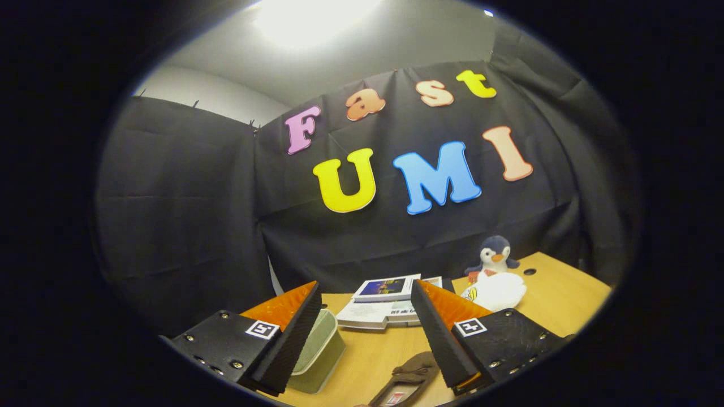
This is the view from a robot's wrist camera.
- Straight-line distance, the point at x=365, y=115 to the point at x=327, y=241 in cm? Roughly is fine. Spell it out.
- Eighty-one centimetres
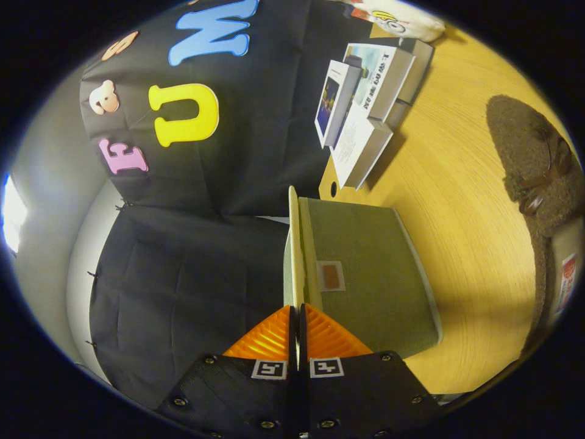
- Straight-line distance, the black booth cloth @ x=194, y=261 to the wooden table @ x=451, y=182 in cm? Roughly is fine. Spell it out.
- Ninety-nine centimetres
